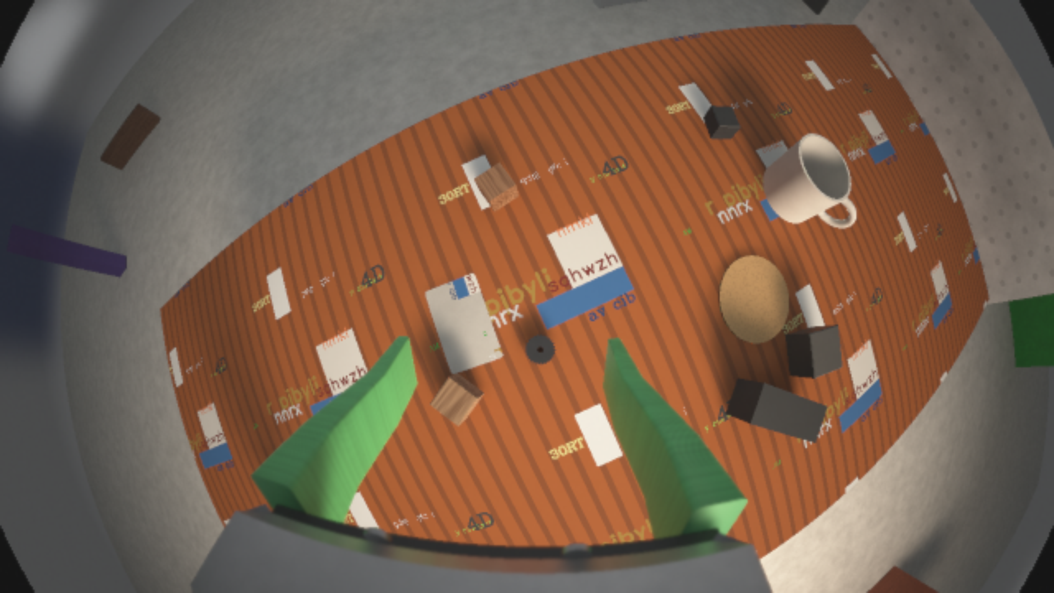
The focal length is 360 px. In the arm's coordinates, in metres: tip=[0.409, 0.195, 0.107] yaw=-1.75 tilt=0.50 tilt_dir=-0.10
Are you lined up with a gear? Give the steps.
Gear: pixel (544, 353)
Going straight down, the gripper lands at: (533, 348)
Gap right in the image ≈ 0.010 m
Gap up in the image ≈ -0.004 m
Image right, in the arm's axes = (cos(yaw), sin(yaw)) = (cos(-1.75), sin(-1.75)) = (-0.178, -0.984)
Image up, in the arm's axes = (-sin(yaw), cos(yaw)) = (0.984, -0.178)
Move = gap right * image right + gap up * image up = 0.010 * (-0.178, -0.984) + (-0.004) * (0.984, -0.178) = (-0.006, -0.009) m
Target = tip + move = (0.409, 0.195) + (-0.006, -0.009) = (0.403, 0.186) m
Distance to move = sqrt((-0.006)^2 + (-0.009)^2) = 0.011 m
Lined up (within 0.02 m)? 0.011 < 0.02, so yes
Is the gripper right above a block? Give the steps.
Block: pixel (496, 186)
Going straight down, the gripper lands at: (533, 348)
Gap right in the image ≈ -0.035 m
Gap up in the image ≈ 0.149 m
Image right, in the arm's axes = (cos(yaw), sin(yaw)) = (cos(-1.75), sin(-1.75)) = (-0.178, -0.984)
Image up, in the arm's axes = (-sin(yaw), cos(yaw)) = (0.984, -0.178)
Move = gap right * image right + gap up * image up = -0.035 * (-0.178, -0.984) + 0.149 * (0.984, -0.178) = (0.153, 0.008) m
Target = tip + move = (0.409, 0.195) + (0.153, 0.008) = (0.562, 0.203) m
Distance to move = sqrt(0.153^2 + 0.008^2) = 0.153 m
Lined up (within 0.02 m)? 0.153 >= 0.02, so no
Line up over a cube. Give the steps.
Cube: pixel (457, 399)
Going straight down, the gripper lands at: (533, 348)
Gap right in the image ≈ -0.066 m
Gap up in the image ≈ -0.046 m
Image right, in the arm's axes = (cos(yaw), sin(yaw)) = (cos(-1.75), sin(-1.75)) = (-0.178, -0.984)
Image up, in the arm's axes = (-sin(yaw), cos(yaw)) = (0.984, -0.178)
Move = gap right * image right + gap up * image up = -0.066 * (-0.178, -0.984) + (-0.046) * (0.984, -0.178) = (-0.034, 0.073) m
Target = tip + move = (0.409, 0.195) + (-0.034, 0.073) = (0.375, 0.268) m
Distance to move = sqrt((-0.034)^2 + 0.073^2) = 0.081 m
Lined up before the move (within 0.02 m)? 0.081 >= 0.02, so no
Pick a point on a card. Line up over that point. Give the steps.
Card: pixel (463, 323)
Going straight down, the gripper lands at: (533, 348)
Gap right in the image ≈ -0.068 m
Gap up in the image ≈ 0.022 m
Image right, in the arm's axes = (cos(yaw), sin(yaw)) = (cos(-1.75), sin(-1.75)) = (-0.178, -0.984)
Image up, in the arm's axes = (-sin(yaw), cos(yaw)) = (0.984, -0.178)
Move = gap right * image right + gap up * image up = -0.068 * (-0.178, -0.984) + 0.022 * (0.984, -0.178) = (0.034, 0.063) m
Target = tip + move = (0.409, 0.195) + (0.034, 0.063) = (0.443, 0.258) m
Distance to move = sqrt(0.034^2 + 0.063^2) = 0.072 m
Lined up before the move (within 0.02 m)? 0.072 >= 0.02, so no
